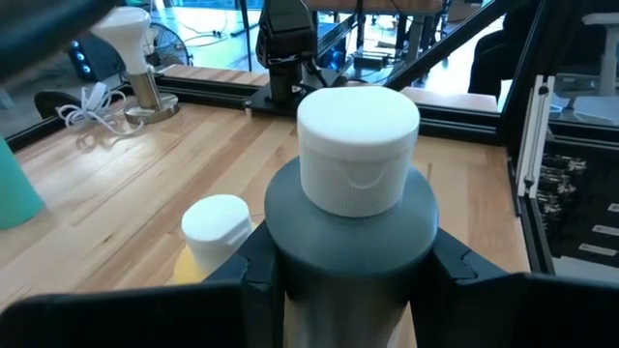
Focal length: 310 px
### Give me the range from the camera to the white cap @ <358, 127>. Measure in mm.
I'd estimate 65 mm.

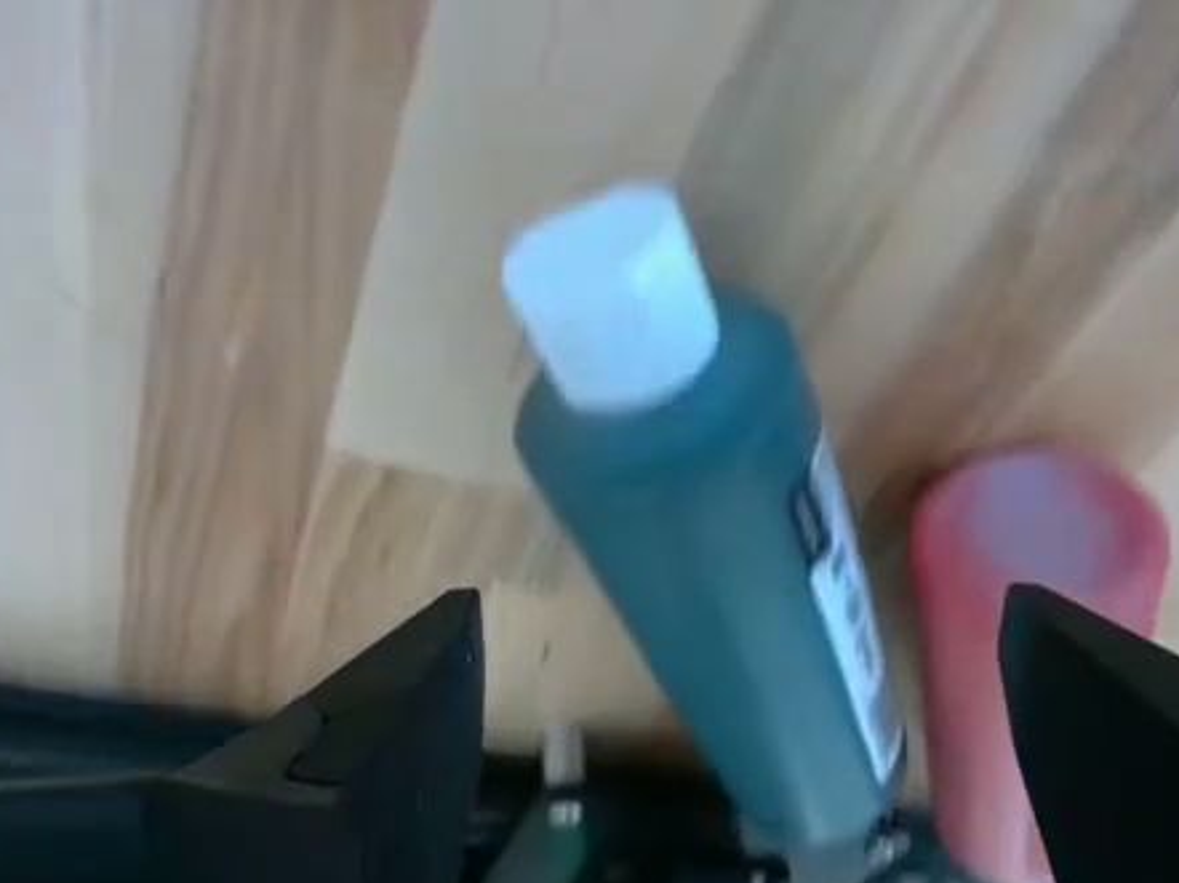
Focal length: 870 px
### Give me the range from the camera to the white cap. Measure in mm.
I'd estimate 120 mm.

